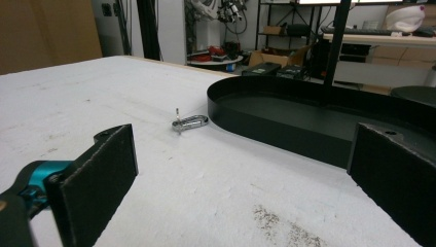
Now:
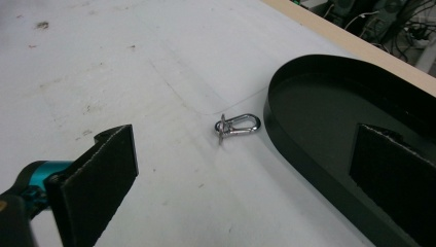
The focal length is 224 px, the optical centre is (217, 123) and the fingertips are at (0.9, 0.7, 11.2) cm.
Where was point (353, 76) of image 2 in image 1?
[265, 88]
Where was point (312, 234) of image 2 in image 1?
[267, 163]
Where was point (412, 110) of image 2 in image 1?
[308, 97]
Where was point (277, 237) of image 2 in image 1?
[242, 170]
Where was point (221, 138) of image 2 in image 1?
[179, 132]
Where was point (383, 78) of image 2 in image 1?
[283, 83]
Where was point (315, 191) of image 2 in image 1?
[261, 143]
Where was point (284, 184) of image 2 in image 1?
[237, 144]
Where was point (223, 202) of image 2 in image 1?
[192, 162]
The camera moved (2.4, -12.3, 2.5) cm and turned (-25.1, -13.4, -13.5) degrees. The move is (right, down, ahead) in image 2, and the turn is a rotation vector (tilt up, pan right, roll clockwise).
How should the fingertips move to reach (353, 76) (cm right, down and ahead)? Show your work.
Match in image 1: (265, 88)
Lens distortion: small
With the camera's turn undone = (265, 88) rotated by (25.1, 13.4, 13.5) degrees = (363, -13)
Shift in y = -13 - 76 = -89 px
Pixels from centre = -13 - 123 = -136 px
Depth = (focal length · move down - pixels from centre · move ahead) / shift = (224 · (-12.3) - (-136) · 2.5) / (-89) = (-2755.2 - (-340)) / (-89) = -2415.2 / (-89) = 27.1 cm
Right of the camera = (x - centre x) · depth / focal length = (353 - 217) · 27.1 / 224 = 16.5 cm
Down from the camera = (y - centre y) · depth / focal length = (76 - 123) · 27.1 / 224 = -5.7 cm
From the fingertips = (right, down, depth) - fingertips = (16.5, -5.7, 27.1) - (0.9, 0.7, 11.2) = (15.6, -6.4, 15.9) cm
If I closed now, would that point be between the fingertips? no
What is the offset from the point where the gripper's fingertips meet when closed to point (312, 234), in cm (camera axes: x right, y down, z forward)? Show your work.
Match in image 1: (267, 163)
Lens distortion: small
With the camera's turn undone = (267, 163) rotated by (25.1, 13.4, 13.5) degrees = (327, 81)
Shift in y = 81 - 234 = -153 px
Pixels from centre = 81 - 123 = -42 px
Depth = (focal length · move down - pixels from centre · move ahead) / shift = (224 · (-12.3) - (-42) · 2.5) / (-153) = (-2755.2 - (-105)) / (-153) = -2650.2 / (-153) = 17.3 cm
Right of the camera = (x - centre x) · depth / focal length = (312 - 217) · 17.3 / 224 = 7.3 cm
Down from the camera = (y - centre y) · depth / focal length = (234 - 123) · 17.3 / 224 = 8.6 cm
From the fingertips = (right, down, depth) - fingertips = (7.3, 8.6, 17.3) - (0.9, 0.7, 11.2) = (6.4, 7.9, 6.1) cm
If I closed now, would that point be between the fingertips? no
